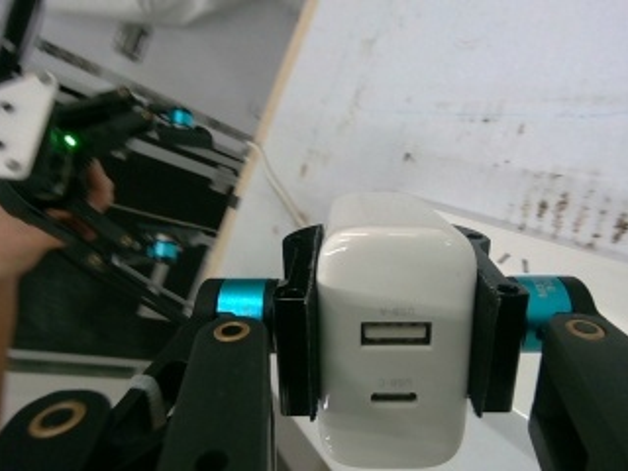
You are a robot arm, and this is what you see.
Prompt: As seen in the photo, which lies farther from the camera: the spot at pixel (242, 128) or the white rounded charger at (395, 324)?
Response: The spot at pixel (242, 128), it's more distant.

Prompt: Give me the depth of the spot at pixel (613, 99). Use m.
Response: Its depth is about 0.234 meters.

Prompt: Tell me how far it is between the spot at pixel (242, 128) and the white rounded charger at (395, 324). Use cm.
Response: Roughly 202.3 centimeters in a straight line.

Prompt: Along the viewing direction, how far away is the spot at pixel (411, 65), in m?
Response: Roughly 0.387 meters from the viewpoint.

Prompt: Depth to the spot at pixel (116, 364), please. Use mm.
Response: 1876 millimeters.

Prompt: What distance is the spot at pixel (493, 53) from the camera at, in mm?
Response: Approximately 311 millimeters.

